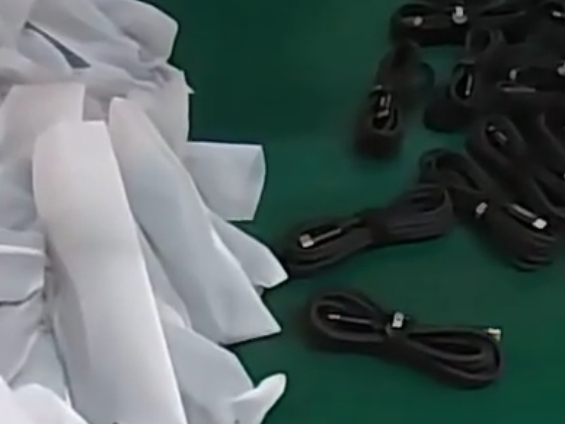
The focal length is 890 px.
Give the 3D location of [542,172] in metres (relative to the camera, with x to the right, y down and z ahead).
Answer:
(0.172, -0.026, 0.580)

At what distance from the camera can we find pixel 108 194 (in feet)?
1.476

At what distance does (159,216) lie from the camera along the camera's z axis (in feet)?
1.653

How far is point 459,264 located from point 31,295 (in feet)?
0.836

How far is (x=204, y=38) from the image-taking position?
1064 mm

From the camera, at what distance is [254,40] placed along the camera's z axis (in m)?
1.081

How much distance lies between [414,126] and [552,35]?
151 millimetres

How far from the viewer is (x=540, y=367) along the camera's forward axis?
51.4 centimetres

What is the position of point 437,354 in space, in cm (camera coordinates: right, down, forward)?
(8.6, 8.0, 49.0)

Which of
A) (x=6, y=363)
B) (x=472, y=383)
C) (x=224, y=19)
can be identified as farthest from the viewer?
(x=224, y=19)

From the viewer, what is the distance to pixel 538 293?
53.8cm

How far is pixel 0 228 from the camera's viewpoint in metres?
0.470

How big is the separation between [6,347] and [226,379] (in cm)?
10.3

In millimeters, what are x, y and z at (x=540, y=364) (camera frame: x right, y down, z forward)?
(153, 90, 514)

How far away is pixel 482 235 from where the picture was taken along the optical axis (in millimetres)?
564

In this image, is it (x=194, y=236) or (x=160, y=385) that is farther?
(x=194, y=236)

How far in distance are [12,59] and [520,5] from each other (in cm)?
39.4

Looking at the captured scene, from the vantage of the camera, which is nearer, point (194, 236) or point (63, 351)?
point (63, 351)

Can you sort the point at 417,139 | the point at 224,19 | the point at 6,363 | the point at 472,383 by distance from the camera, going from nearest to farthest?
1. the point at 6,363
2. the point at 472,383
3. the point at 417,139
4. the point at 224,19

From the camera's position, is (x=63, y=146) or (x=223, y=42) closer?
(x=63, y=146)

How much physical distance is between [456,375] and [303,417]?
0.317 ft

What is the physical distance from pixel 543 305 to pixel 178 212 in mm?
226

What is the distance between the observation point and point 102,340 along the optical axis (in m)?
0.438
